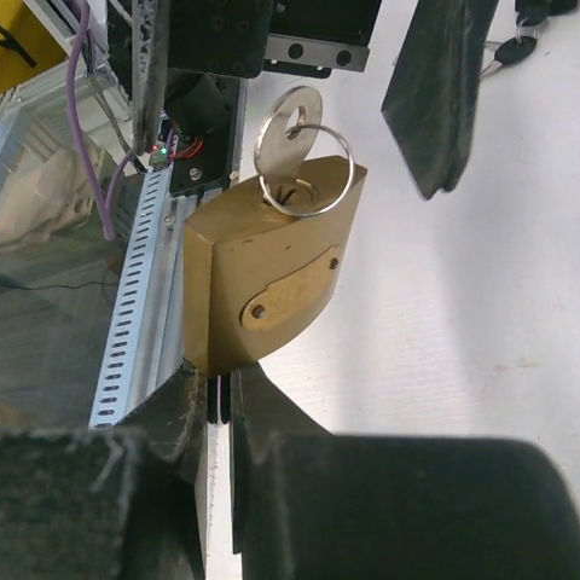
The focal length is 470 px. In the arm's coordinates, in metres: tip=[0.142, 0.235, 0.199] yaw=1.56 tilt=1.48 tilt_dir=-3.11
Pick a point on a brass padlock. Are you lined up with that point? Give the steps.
Brass padlock: at (262, 266)
Spot straight below the gripper: (356, 471)
Error right in the picture ≈ 0.034 m (measured in the arm's xy plane; from this camera angle, the point appears left of the landing spot)
Error up in the picture ≈ -0.012 m (measured in the arm's xy plane; from this camera angle, the point appears above the landing spot)
Picture right, in the arm's axes = (cos(yaw), sin(yaw)) = (cos(1.56), sin(1.56)) = (0.011, 1.000)
Picture up, in the arm's axes = (-sin(yaw), cos(yaw)) = (-1.000, 0.011)
Move = error right · picture right + error up · picture up = 0.034 · (0.011, 1.000) + (-0.012) · (-1.000, 0.011) = (0.012, 0.034) m
Goal = tip + move = (0.142, 0.235) + (0.012, 0.034) = (0.154, 0.269) m
Distance to move = √(0.012² + 0.034²) = 0.036 m
Lined up (within 0.02 m)? 0.036 ≥ 0.02, so no
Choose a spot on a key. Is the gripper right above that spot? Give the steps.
Key: at (511, 51)
Spot straight below the gripper: (356, 471)
Error right in the picture ≈ 0.179 m
Error up in the picture ≈ 0.309 m
Picture right, in the arm's axes = (cos(yaw), sin(yaw)) = (cos(1.56), sin(1.56)) = (0.011, 1.000)
Picture up, in the arm's axes = (-sin(yaw), cos(yaw)) = (-1.000, 0.011)
Move = error right · picture right + error up · picture up = 0.179 · (0.011, 1.000) + 0.309 · (-1.000, 0.011) = (-0.307, 0.182) m
Goal = tip + move = (0.142, 0.235) + (-0.307, 0.182) = (-0.165, 0.417) m
Distance to move = √((-0.307)² + 0.182²) = 0.357 m
Lined up (within 0.02 m)? 0.357 ≥ 0.02, so no
